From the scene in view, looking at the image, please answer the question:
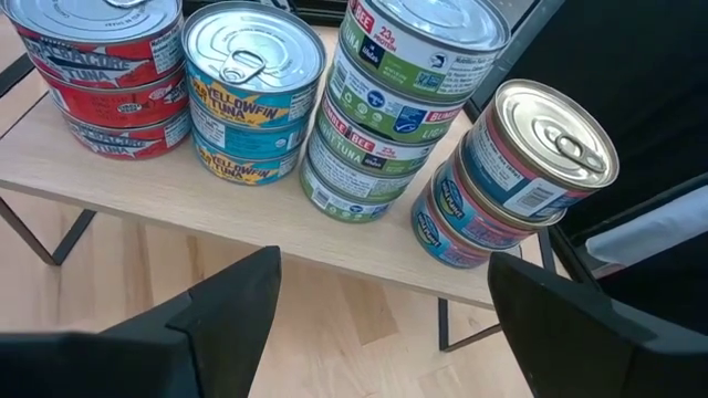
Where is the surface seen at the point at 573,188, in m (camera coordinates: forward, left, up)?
(0.194, -0.119, 0.008)

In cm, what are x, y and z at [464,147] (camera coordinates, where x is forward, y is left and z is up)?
(23.6, -7.2, 3.6)

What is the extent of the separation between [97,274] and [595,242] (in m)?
1.507

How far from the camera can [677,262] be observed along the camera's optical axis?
1.095m

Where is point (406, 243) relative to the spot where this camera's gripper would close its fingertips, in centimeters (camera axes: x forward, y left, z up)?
(18.0, -3.1, -1.5)

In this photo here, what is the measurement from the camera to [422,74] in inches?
6.68

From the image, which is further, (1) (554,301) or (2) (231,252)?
(2) (231,252)

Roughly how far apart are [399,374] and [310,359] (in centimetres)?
9.7

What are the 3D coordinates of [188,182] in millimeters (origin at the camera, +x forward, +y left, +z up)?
(259, 122, 14)

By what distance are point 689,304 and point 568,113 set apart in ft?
4.468

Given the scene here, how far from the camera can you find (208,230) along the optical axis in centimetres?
24.5

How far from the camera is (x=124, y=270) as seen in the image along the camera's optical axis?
1.148 ft

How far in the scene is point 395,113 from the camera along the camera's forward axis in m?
0.190

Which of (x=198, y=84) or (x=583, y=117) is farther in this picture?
(x=583, y=117)

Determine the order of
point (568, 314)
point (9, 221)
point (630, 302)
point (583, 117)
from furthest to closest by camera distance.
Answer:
point (630, 302) > point (9, 221) > point (583, 117) > point (568, 314)

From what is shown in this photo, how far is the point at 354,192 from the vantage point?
24.8 cm

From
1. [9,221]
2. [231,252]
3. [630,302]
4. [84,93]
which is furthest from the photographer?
[630,302]

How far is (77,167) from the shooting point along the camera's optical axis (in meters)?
0.240

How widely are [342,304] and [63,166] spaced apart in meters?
0.280

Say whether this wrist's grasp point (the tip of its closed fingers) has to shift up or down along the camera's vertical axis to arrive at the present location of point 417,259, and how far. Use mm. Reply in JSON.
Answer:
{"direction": "down", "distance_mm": 27}

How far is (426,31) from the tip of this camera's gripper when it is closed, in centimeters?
10.9

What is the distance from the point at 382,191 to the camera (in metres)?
0.247

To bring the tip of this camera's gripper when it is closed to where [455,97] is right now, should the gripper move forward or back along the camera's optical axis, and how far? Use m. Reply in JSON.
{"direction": "forward", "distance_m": 0.077}

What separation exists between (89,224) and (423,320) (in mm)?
375

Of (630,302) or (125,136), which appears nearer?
(125,136)

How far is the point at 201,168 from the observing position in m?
0.269

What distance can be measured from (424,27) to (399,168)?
8.8 centimetres
